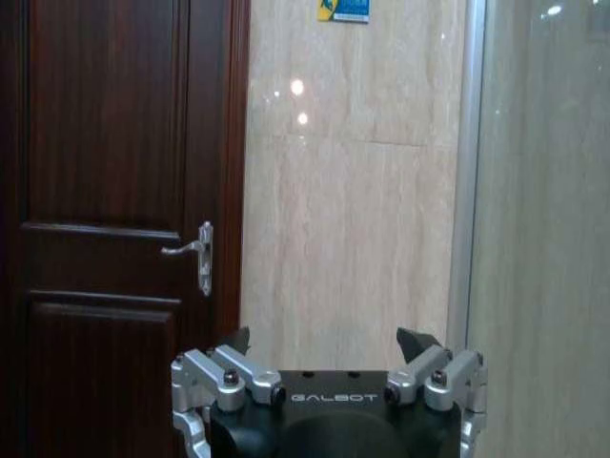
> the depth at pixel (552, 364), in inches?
approximately 18.5 in
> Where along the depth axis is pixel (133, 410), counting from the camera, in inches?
approximately 33.7 in
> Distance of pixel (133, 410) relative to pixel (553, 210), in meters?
approximately 1.034 m
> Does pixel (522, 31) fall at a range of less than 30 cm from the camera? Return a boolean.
false
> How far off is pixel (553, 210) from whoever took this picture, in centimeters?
approximately 49.5 cm
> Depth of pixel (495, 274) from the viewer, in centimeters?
approximately 62.7 cm
